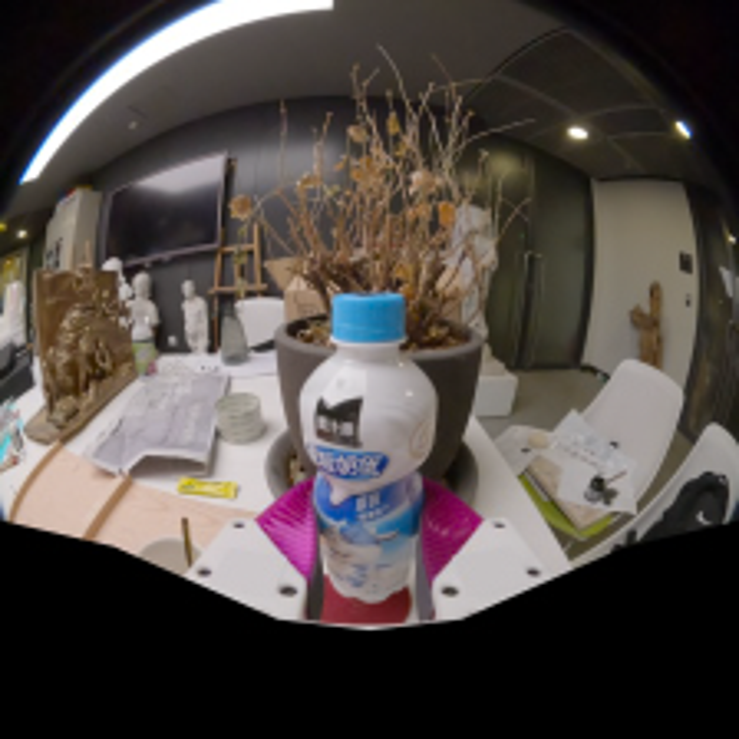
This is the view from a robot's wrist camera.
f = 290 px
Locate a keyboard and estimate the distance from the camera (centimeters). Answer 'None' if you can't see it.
None
Where in the image do you see a plastic bottle, and how far from the camera (in centimeters)? Answer 'None' if you can't see it.
[367, 447], 8.9 cm
How far does point [127, 394] sit from point [169, 331]?
The distance is about 213.9 cm.
Less than 10 cm from the camera: is that where the dark round pot is? (Y/N)
Answer 'None' if you can't see it.
N
